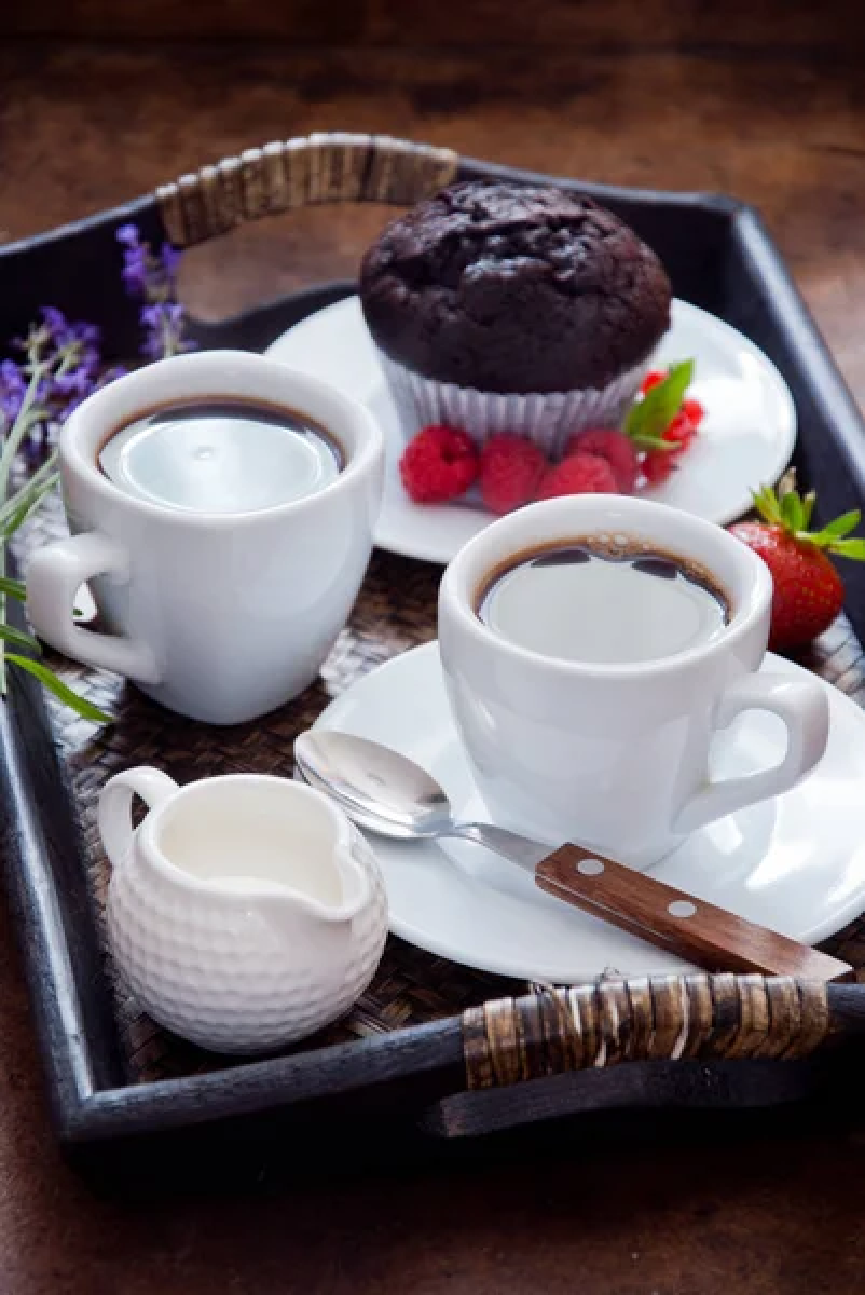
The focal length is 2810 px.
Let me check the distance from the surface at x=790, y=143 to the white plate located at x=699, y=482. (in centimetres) 27.6 centimeters
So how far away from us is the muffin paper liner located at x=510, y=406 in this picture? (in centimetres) 71.2 centimeters
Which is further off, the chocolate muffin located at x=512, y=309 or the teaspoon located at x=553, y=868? The chocolate muffin
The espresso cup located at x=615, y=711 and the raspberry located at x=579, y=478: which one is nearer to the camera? The espresso cup
